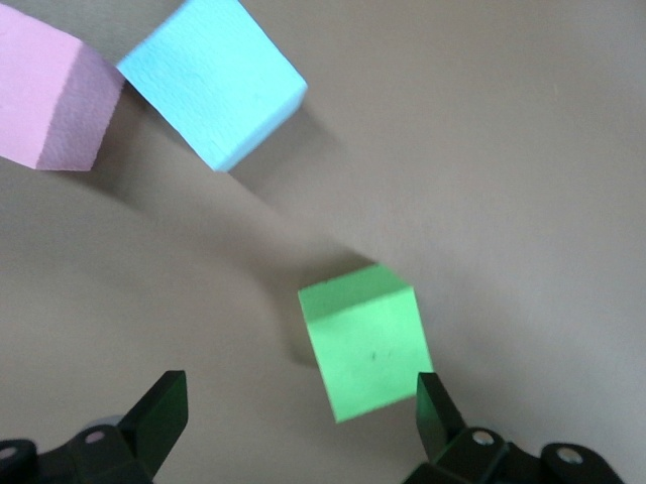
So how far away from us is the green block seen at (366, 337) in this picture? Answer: Roughly 20.7 centimeters from the viewpoint.
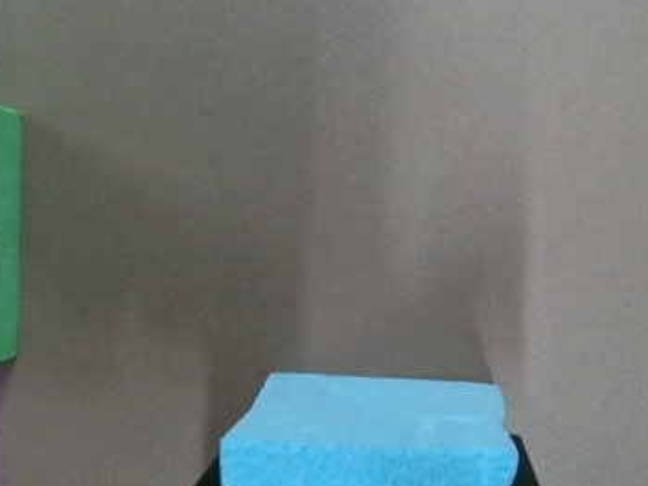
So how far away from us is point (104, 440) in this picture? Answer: Roughly 19.0 centimeters from the viewpoint.
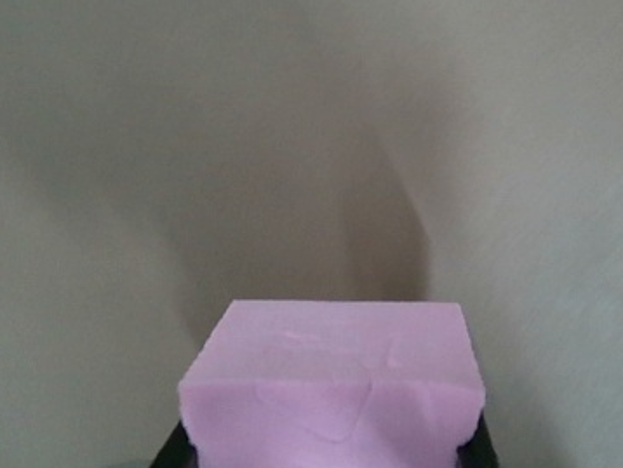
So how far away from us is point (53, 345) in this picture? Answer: Roughly 23.2 centimeters from the viewpoint.
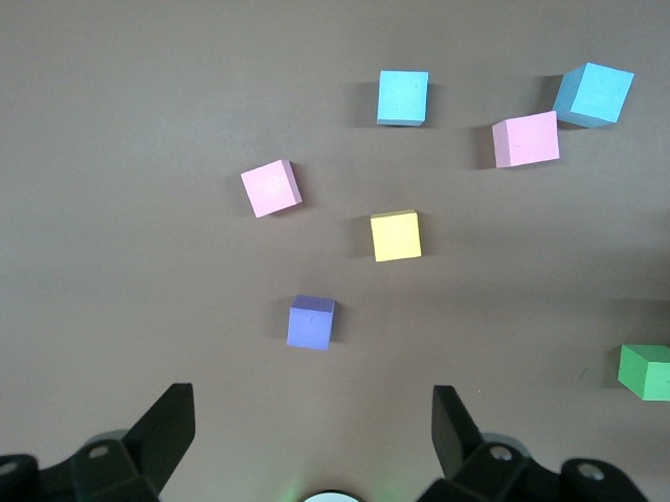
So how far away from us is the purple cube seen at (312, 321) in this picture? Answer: Roughly 58.4 centimeters from the viewpoint.
